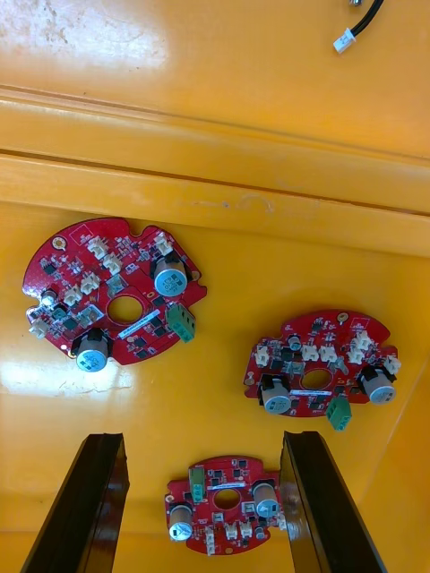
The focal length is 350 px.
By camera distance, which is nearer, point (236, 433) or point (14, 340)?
point (14, 340)

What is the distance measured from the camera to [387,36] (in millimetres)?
159

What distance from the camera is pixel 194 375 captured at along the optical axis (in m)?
0.223

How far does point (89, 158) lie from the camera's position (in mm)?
111

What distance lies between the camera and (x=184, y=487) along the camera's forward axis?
25.6cm

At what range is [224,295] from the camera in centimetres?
20.2

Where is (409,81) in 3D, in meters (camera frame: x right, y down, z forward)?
(0.097, -0.094, 0.166)

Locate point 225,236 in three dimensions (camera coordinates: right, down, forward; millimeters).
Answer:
(10, -22, 188)

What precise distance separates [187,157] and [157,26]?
3.23 inches

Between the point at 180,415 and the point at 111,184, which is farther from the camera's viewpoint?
the point at 180,415

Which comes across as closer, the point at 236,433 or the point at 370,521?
the point at 236,433

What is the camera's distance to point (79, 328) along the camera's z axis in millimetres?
194

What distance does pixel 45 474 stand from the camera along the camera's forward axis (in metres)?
0.250

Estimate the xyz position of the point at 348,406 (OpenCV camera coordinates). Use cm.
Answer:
(9.1, 8.3, 22.6)

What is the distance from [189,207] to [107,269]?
0.078 metres

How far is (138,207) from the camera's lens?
0.118 m

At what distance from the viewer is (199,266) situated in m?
0.193

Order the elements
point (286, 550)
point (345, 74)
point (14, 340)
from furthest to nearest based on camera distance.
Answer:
point (286, 550) → point (14, 340) → point (345, 74)

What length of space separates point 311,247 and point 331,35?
0.100m

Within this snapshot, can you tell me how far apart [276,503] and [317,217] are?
21.8 centimetres

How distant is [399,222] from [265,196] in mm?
50

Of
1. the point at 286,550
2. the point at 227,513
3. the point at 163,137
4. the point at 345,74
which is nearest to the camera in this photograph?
the point at 163,137

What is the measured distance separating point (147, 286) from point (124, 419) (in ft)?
0.341
